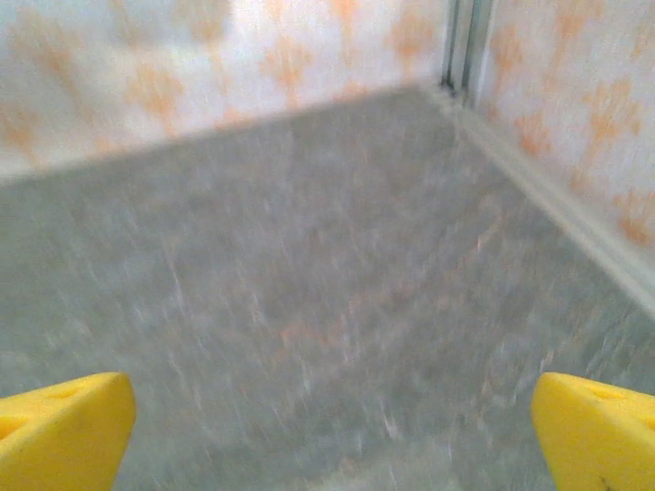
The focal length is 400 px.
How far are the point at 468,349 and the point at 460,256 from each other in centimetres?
7.1

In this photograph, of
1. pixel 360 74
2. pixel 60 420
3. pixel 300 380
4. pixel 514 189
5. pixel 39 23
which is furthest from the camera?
pixel 360 74

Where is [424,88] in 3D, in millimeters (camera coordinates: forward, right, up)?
(468, 109, 180)

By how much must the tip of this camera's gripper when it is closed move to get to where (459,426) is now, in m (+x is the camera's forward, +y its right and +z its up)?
(0.107, 0.064, -0.057)

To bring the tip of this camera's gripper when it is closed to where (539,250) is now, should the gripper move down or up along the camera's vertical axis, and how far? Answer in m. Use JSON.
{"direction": "up", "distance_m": 0.030}

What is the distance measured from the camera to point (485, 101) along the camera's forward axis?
47.3 cm

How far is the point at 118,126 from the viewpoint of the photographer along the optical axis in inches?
16.73

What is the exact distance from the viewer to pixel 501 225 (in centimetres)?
29.1

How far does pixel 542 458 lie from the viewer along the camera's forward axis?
18.7 centimetres

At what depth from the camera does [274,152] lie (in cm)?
38.1

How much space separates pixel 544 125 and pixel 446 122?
0.327ft

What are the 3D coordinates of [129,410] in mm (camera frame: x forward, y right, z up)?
(92, -47, -39)

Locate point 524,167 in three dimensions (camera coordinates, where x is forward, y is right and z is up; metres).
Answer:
(0.350, 0.170, 0.066)

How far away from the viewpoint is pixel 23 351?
252 millimetres

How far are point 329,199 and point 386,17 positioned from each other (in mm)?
243

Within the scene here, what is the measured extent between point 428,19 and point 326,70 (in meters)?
0.127

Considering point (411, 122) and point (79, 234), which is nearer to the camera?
point (79, 234)

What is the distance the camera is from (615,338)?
0.737 feet

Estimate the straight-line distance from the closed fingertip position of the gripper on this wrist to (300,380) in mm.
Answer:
139

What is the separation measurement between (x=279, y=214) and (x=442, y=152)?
0.514ft

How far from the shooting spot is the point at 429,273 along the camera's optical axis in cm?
26.7

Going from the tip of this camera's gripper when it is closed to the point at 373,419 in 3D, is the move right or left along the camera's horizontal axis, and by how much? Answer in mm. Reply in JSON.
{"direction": "right", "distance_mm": 21}

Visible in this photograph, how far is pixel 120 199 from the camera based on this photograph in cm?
35.2

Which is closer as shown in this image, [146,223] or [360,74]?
[146,223]

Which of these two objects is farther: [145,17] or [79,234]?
[145,17]

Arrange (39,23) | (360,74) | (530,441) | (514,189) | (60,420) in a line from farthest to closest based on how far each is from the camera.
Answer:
(360,74), (39,23), (514,189), (530,441), (60,420)

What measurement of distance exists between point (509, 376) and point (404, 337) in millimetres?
59
